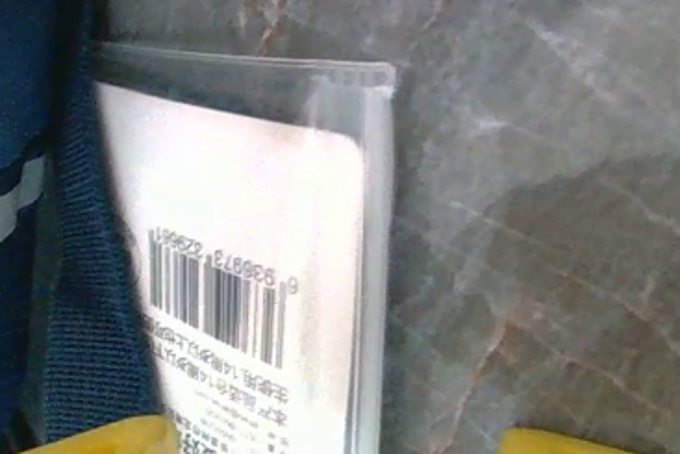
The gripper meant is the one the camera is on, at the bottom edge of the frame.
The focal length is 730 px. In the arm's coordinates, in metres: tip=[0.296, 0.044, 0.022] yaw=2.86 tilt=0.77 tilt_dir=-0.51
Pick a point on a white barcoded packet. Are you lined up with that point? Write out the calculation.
White barcoded packet: at (251, 353)
Spot straight below the gripper: (359, 440)
Error right in the picture: about -0.017 m
Error up in the picture: about 0.006 m
Picture right, in the arm's axes = (cos(yaw), sin(yaw)) = (cos(2.86), sin(2.86)) = (-0.961, 0.278)
Picture up, in the arm's axes = (-sin(yaw), cos(yaw)) = (-0.278, -0.961)
Move = error right * picture right + error up * picture up = -0.017 * (-0.961, 0.278) + 0.006 * (-0.278, -0.961) = (0.015, -0.010) m
Target = tip + move = (0.296, 0.044) + (0.015, -0.010) = (0.311, 0.034) m
Length of the move = sqrt(0.015^2 + (-0.010)^2) = 0.018 m
Lined up (within 0.02 m)? 0.018 < 0.02, so yes
